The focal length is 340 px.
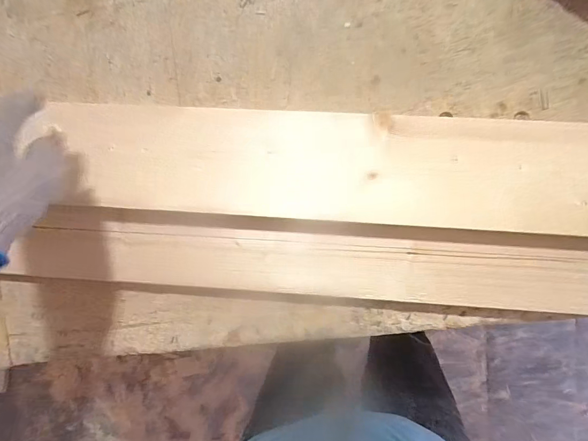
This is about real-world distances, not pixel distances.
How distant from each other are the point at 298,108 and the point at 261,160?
0.079m

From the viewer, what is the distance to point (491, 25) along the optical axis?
37.7 centimetres

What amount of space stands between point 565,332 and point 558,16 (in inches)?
45.45

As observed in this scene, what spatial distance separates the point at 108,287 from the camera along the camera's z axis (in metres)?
0.432

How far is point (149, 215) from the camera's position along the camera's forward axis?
441 mm

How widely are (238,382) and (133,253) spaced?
1123mm

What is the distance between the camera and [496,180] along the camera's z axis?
0.362m

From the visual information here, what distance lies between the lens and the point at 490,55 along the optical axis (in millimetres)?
380

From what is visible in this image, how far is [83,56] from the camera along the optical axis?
43.2 cm

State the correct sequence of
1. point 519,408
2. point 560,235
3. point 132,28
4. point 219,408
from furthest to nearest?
point 219,408 → point 519,408 → point 132,28 → point 560,235

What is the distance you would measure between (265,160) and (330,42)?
0.527 feet

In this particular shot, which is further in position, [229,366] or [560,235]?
[229,366]

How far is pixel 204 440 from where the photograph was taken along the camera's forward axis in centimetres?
137.2

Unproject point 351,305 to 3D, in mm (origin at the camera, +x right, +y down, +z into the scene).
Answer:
(69, 101, 405)

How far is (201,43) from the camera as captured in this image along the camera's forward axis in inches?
16.41

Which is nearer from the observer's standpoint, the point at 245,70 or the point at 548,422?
the point at 245,70

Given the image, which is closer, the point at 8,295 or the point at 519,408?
the point at 8,295

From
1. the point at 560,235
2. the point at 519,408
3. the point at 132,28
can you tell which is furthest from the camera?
the point at 519,408

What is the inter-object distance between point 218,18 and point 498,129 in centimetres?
34.6

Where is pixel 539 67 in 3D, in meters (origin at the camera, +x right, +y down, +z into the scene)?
(0.275, -0.171, 0.371)

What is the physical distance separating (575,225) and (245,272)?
0.367 meters

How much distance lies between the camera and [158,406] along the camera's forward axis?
4.592 feet

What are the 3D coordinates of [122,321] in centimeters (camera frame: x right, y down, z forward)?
(-21.8, 12.9, 44.3)
